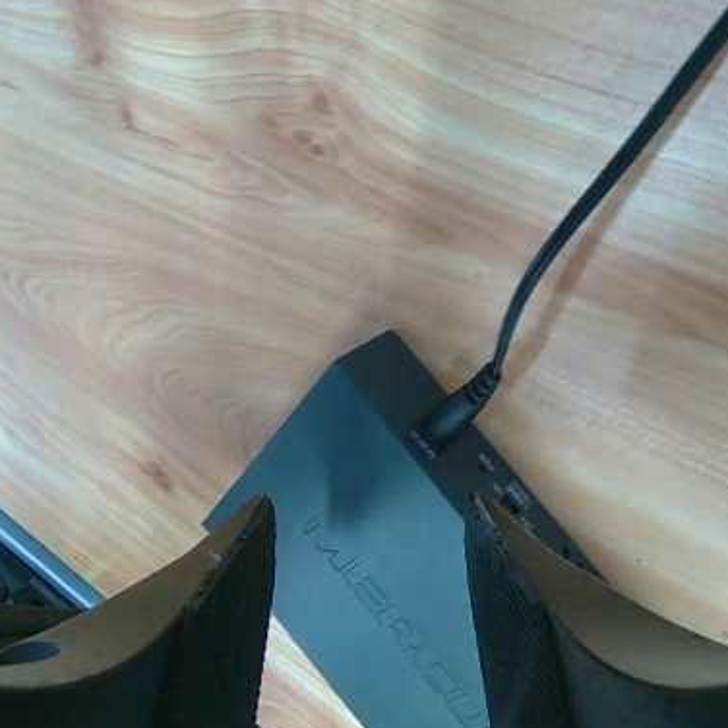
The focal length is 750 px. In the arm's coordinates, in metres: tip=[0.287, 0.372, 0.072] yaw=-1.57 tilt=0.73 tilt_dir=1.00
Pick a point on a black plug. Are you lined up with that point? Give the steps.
Black plug: pixel (454, 421)
Spot straight below the gripper: (506, 408)
Gap right in the picture ~ -0.005 m
Gap up in the picture ~ 0.003 m
Picture right, in the arm's axes = (cos(yaw), sin(yaw)) = (cos(-1.57), sin(-1.57)) = (0.001, -1.000)
Picture up, in the arm's axes = (-sin(yaw), cos(yaw)) = (1.000, 0.001)
Move = gap right * picture right + gap up * picture up = -0.005 * (0.001, -1.000) + 0.003 * (1.000, 0.001) = (0.003, 0.005) m
New position = tip + move = (0.287, 0.372) + (0.003, 0.005) = (0.290, 0.377) m
Distance to move = sqrt(0.003**2 + 0.005**2) = 0.006 m
Lined up (within 0.02 m)? 0.006 < 0.02, so yes
